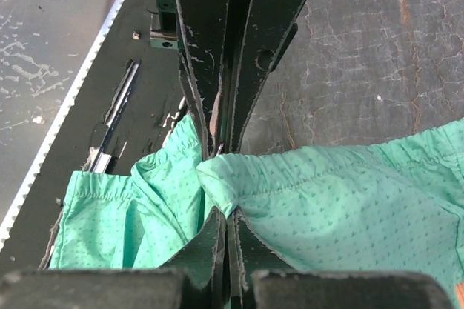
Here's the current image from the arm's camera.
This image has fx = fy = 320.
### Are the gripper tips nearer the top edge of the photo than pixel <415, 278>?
yes

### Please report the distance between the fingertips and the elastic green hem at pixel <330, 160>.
6.8 centimeters

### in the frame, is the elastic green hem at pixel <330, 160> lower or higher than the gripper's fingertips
higher

